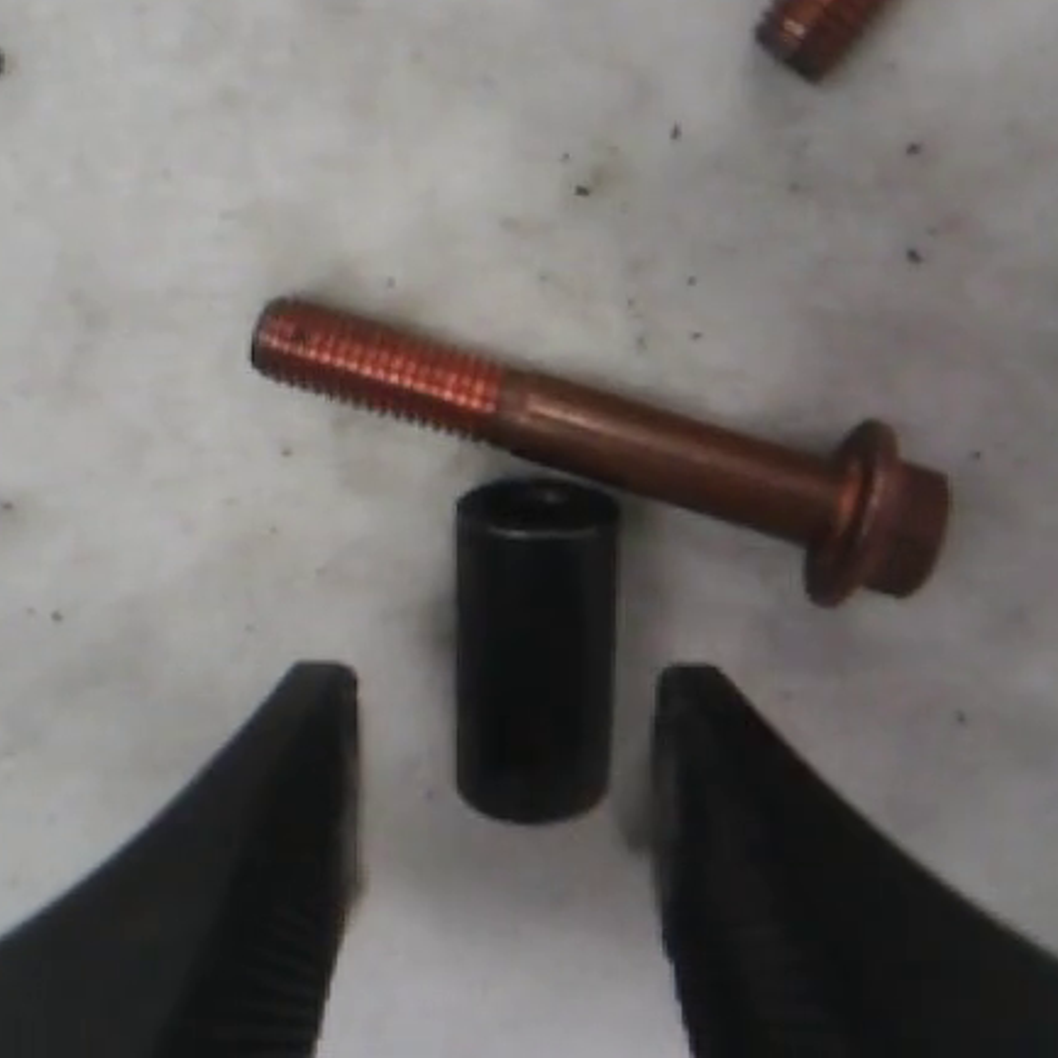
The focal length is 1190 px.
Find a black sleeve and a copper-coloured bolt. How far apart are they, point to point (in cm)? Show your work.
Black sleeve: pixel (536, 648), depth ~ 12.6 cm
Copper-coloured bolt: pixel (634, 453), depth ~ 12.4 cm
Difference across the image ~ 2.3 cm
Depth difference = 12.6 - 12.4 = 0.2 cm
Straight-line distance = sqrt(difference across the image**2 + depth difference**2) = sqrt(2.3**2 + 0.2**2) = 2.3 cm
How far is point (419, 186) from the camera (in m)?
0.127
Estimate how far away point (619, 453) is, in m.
0.124
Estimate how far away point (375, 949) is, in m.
0.153
